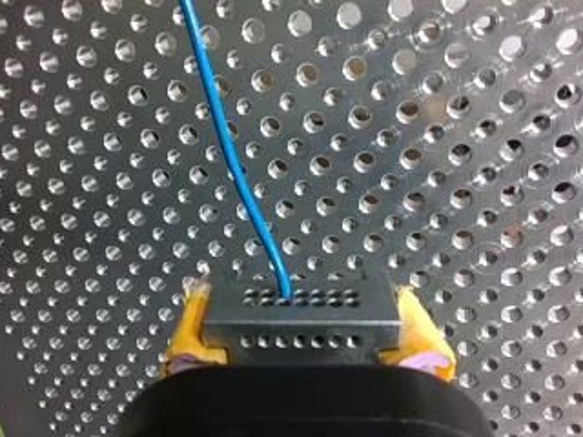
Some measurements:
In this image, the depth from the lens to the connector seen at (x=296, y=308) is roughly 0.117 m.
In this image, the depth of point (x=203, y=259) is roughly 0.285 m.
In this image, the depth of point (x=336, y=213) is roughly 0.256 m.
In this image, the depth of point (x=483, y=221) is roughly 0.243 m.
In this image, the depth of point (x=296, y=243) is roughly 0.272 m.
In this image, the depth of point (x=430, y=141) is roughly 0.233 m.
